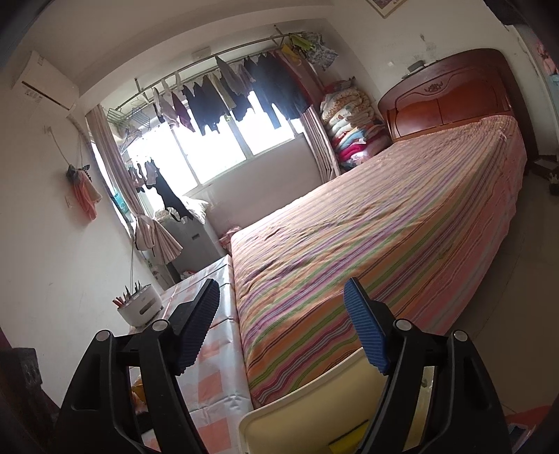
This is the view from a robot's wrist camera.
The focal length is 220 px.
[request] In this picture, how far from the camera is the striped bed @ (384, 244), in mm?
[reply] The camera is 428mm from the striped bed @ (384, 244).
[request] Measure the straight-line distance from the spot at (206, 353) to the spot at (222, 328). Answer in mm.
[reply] They're about 86mm apart.
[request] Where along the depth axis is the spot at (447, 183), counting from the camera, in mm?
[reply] That's 512mm.
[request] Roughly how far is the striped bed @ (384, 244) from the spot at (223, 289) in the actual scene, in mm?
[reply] Around 528mm, point to point.
